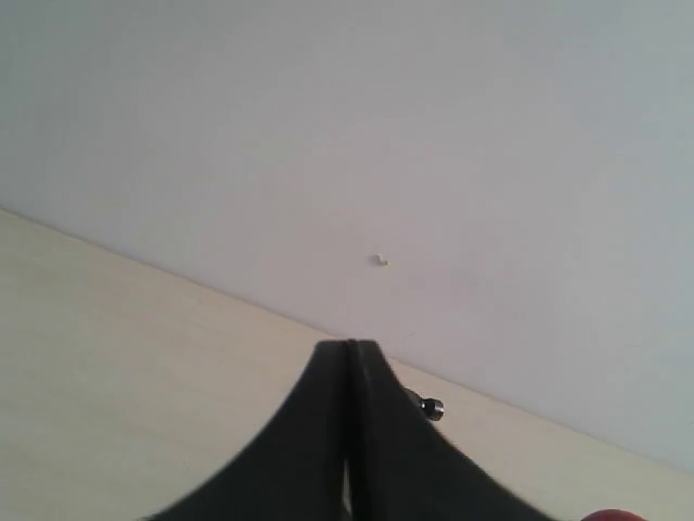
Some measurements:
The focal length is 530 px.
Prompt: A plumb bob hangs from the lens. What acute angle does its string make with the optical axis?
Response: 73 degrees.

